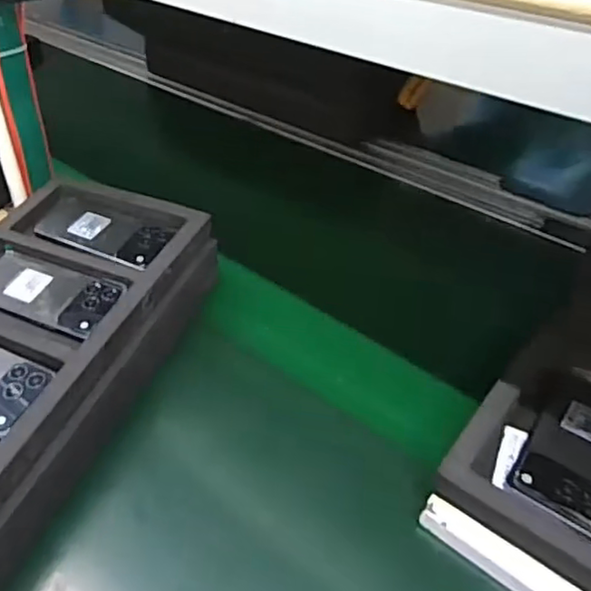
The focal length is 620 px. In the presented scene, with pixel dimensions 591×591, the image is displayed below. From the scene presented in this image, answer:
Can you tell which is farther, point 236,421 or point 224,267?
point 224,267

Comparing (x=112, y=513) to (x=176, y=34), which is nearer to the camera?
(x=112, y=513)

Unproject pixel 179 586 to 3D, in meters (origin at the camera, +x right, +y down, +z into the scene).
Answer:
(-0.103, 0.249, 0.548)

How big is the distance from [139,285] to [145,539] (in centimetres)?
22.7

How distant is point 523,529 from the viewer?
0.511 meters

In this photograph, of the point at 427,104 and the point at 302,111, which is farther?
the point at 427,104

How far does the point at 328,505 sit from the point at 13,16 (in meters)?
0.572

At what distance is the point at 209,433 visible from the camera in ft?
1.956

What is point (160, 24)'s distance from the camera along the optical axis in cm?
106.4

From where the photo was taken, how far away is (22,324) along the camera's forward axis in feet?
1.802

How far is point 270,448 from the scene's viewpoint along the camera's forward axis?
0.599m

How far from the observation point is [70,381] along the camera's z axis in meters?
0.503

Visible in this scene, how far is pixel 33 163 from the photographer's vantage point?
0.688m

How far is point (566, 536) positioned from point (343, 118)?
70.3 centimetres

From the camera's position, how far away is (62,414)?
1.630 ft

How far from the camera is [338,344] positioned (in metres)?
0.643

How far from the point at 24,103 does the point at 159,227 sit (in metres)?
0.217

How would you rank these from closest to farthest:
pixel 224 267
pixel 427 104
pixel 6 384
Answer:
pixel 6 384 < pixel 224 267 < pixel 427 104

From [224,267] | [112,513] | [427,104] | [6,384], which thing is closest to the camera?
[6,384]

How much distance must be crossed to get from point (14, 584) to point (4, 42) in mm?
517

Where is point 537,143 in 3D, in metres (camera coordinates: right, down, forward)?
(0.435, -0.283, 1.223)

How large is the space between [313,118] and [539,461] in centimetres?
68.8

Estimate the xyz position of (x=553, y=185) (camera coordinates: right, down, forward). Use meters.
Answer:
(0.460, -0.206, 1.229)
